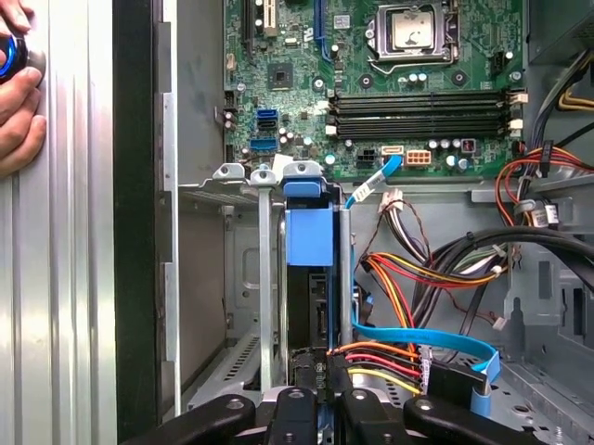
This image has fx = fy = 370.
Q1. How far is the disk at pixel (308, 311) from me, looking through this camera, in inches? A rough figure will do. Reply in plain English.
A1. The estimated depth of the disk at pixel (308, 311) from the camera is 7in.

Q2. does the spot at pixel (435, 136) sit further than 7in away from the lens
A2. Yes

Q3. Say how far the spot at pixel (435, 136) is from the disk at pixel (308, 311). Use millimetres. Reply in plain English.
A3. The direct distance between the spot at pixel (435, 136) and the disk at pixel (308, 311) works out to 197mm.

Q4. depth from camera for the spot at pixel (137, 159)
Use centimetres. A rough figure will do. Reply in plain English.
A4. The range from the camera to the spot at pixel (137, 159) is 16cm.

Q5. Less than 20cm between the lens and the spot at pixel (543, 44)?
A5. No

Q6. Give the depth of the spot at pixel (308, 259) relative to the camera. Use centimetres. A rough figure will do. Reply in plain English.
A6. Measured from the camera, the spot at pixel (308, 259) is 17cm away.

